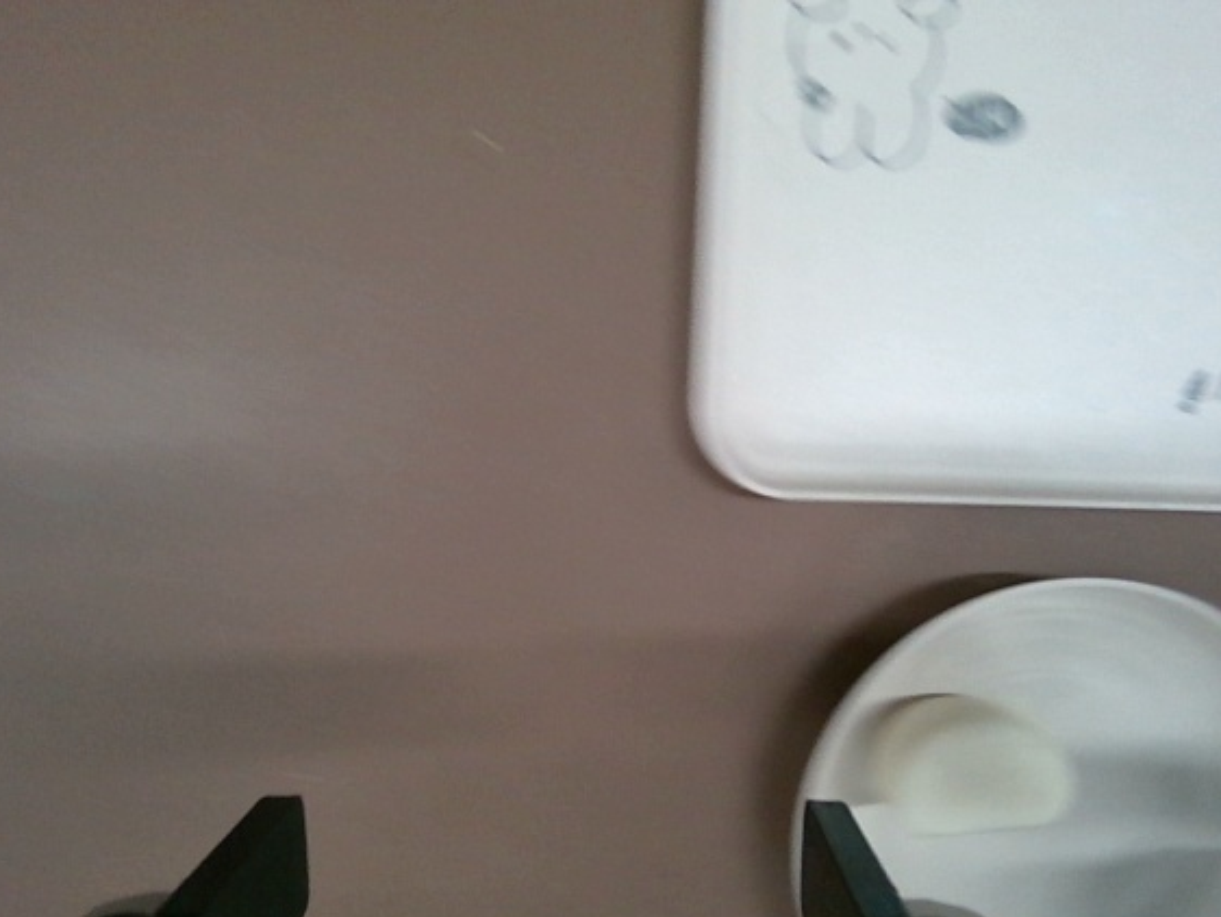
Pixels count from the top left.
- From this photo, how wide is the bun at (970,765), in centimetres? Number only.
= 5.1
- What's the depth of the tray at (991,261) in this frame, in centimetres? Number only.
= 30.6
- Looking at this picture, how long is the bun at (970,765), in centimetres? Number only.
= 8.0
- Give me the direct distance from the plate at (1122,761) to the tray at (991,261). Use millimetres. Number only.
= 203
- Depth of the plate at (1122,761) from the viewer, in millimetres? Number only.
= 333
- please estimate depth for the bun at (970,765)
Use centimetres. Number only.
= 32.3
